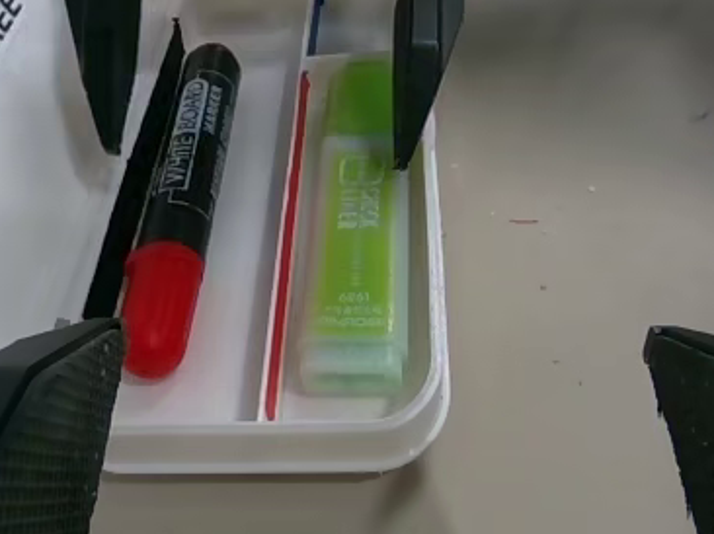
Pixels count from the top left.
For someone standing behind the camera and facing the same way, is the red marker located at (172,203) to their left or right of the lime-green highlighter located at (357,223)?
left

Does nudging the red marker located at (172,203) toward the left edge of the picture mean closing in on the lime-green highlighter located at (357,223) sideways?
no

